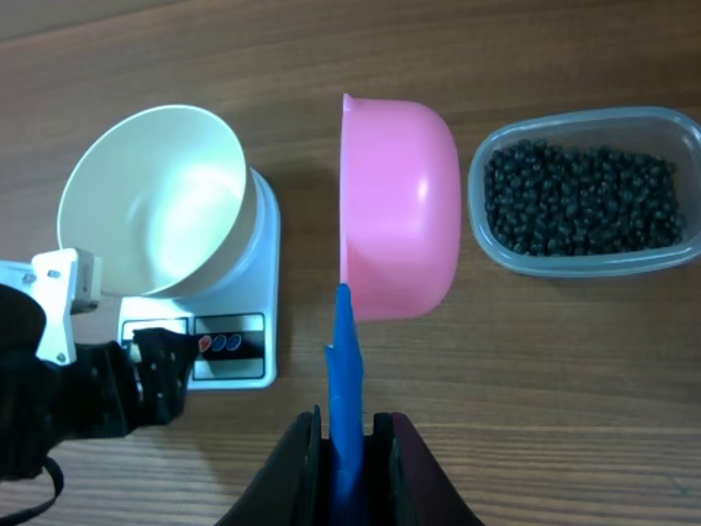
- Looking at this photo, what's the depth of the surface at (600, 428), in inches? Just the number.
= 13.4
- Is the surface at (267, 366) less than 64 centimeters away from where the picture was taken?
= yes
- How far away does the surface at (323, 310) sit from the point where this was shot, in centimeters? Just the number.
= 41.8
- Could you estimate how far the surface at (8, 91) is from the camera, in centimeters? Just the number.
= 61.9
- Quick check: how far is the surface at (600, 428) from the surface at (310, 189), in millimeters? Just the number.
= 317
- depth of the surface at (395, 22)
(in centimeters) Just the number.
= 50.4
